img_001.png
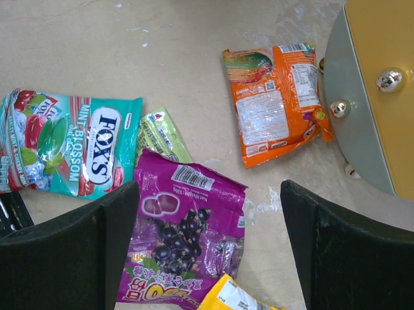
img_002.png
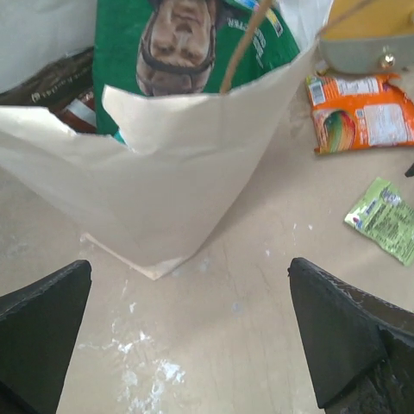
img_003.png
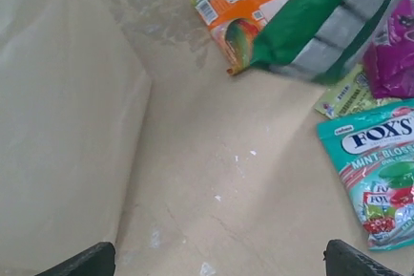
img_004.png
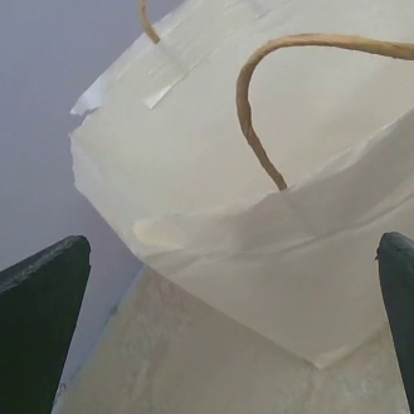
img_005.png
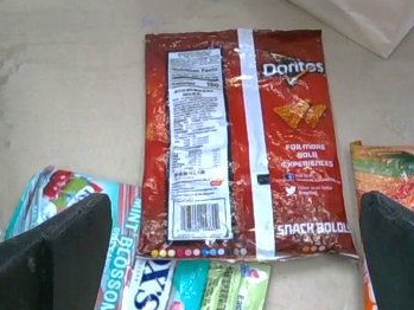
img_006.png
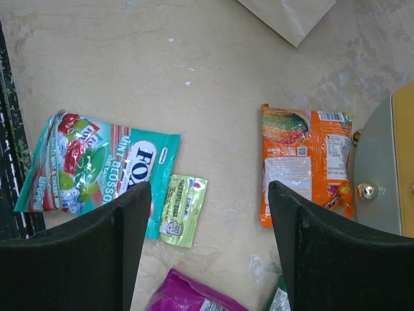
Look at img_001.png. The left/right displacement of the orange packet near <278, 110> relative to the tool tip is 9 cm right.
